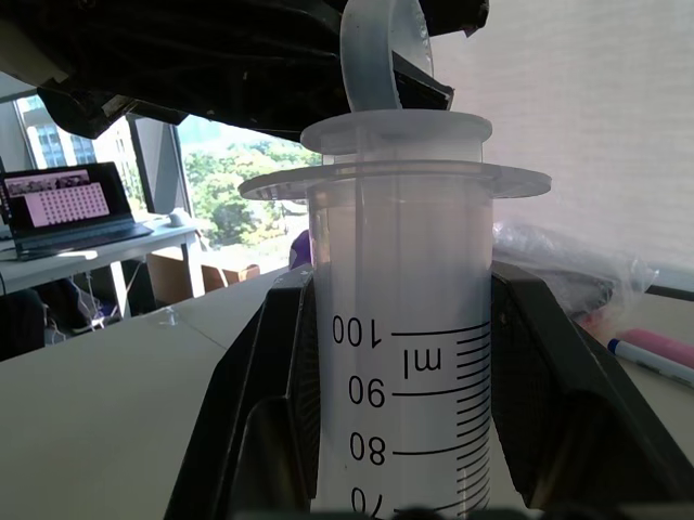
[request] distance point [472, 424] and point [328, 477]
Use cm.
[reply] They're about 3.0 cm apart.
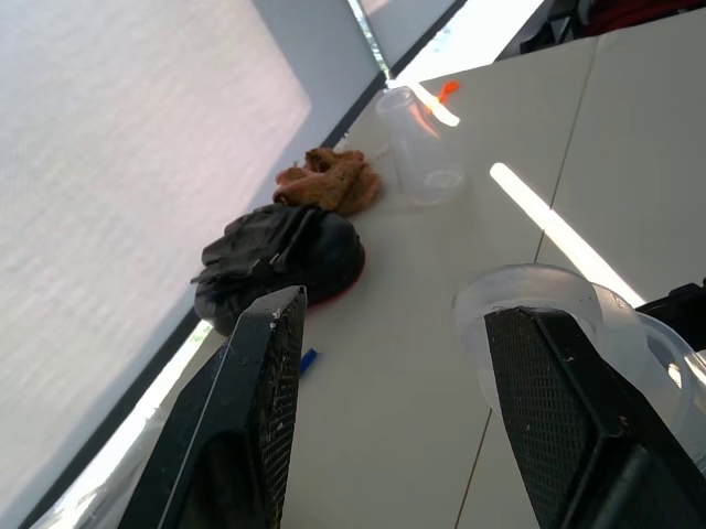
[request] distance point [185, 310] and point [243, 355]
Use cm.
[reply] They're about 78.0 cm apart.
